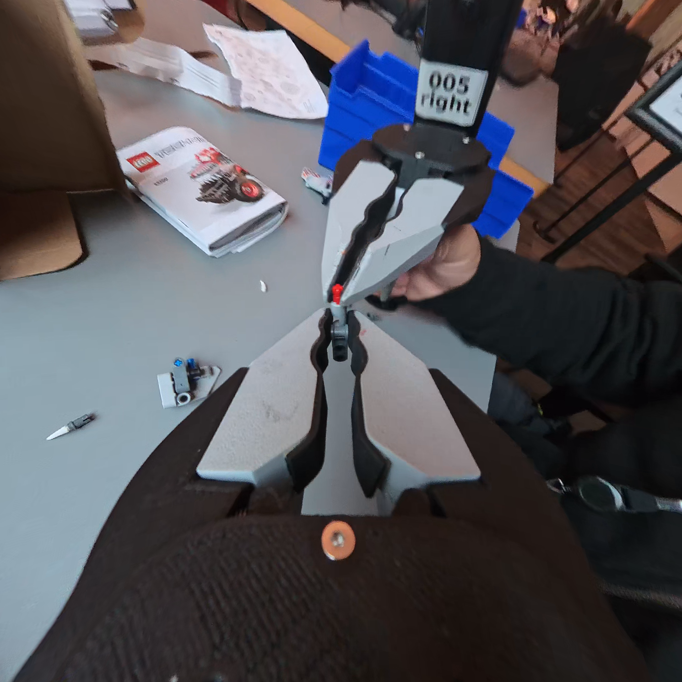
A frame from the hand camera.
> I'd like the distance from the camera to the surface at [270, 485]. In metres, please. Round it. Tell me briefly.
In this image, the depth of the surface at [270, 485] is roughly 0.07m.
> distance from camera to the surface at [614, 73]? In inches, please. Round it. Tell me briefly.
The surface at [614, 73] is at a depth of 85in.
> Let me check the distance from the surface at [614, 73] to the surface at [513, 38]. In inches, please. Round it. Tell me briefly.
A straight line from the surface at [614, 73] to the surface at [513, 38] would be 34in long.
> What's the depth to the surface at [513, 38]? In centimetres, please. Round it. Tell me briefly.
The distance between the lens and the surface at [513, 38] is 202cm.
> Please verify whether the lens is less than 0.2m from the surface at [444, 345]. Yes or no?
No.
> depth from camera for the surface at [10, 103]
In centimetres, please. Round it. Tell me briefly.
The camera sees the surface at [10, 103] at a depth of 19cm.
